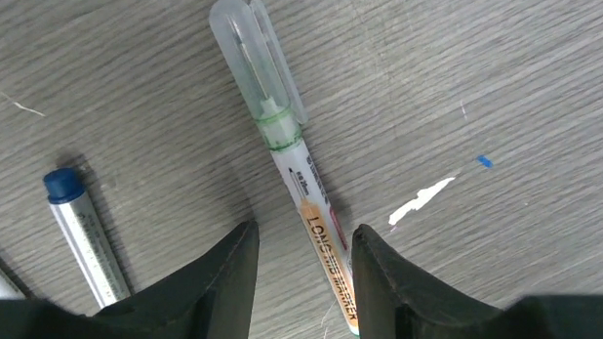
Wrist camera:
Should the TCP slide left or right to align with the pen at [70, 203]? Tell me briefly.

Looks like left.

